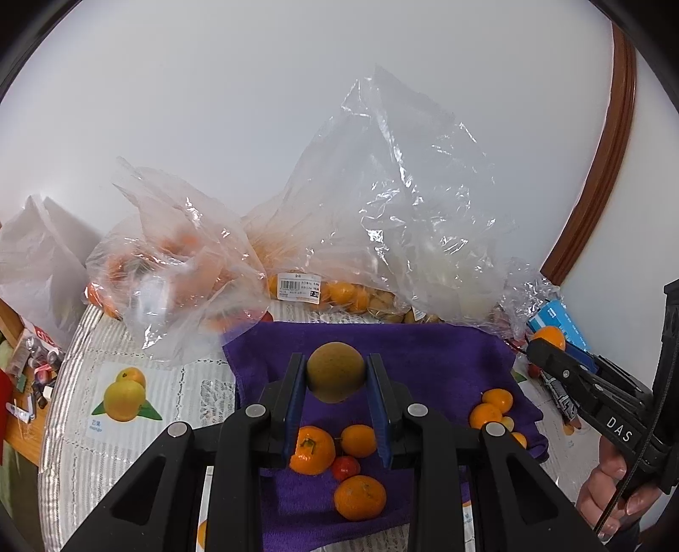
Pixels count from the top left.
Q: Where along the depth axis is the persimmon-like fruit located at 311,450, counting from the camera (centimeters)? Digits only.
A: 17.5
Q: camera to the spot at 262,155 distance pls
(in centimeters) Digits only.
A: 30.7
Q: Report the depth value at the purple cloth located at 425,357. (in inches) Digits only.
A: 12.3
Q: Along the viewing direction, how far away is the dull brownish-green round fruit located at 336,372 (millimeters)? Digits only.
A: 104
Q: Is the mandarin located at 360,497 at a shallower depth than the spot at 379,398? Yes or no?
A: no
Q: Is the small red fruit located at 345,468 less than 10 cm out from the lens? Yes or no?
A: no
